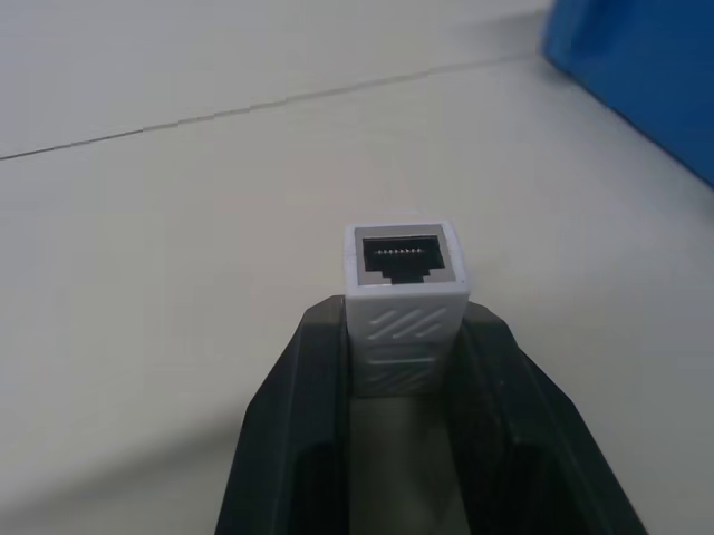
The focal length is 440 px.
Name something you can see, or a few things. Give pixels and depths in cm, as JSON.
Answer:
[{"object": "white coupler", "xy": [404, 300], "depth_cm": 7.0}]

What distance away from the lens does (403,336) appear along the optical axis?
75 mm

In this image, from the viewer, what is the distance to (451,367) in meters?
0.078

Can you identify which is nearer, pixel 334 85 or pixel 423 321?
pixel 423 321

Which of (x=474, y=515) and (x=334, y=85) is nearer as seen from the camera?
(x=474, y=515)

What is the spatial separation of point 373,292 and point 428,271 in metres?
0.011

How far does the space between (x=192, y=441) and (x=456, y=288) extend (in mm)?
63

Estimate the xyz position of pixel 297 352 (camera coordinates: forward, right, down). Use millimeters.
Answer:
(70, -9, 13)

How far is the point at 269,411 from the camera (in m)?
0.062

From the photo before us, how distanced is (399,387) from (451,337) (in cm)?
1.9

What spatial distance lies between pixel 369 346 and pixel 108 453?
2.33 inches

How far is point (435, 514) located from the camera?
82mm

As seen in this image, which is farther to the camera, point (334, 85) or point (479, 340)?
point (334, 85)

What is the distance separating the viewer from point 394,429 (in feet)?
0.305

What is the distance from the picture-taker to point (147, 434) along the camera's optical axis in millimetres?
91

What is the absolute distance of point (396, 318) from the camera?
72 mm

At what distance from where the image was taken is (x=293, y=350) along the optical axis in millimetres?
71

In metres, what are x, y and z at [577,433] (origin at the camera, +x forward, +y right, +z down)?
(0.061, 0.031, 0.023)
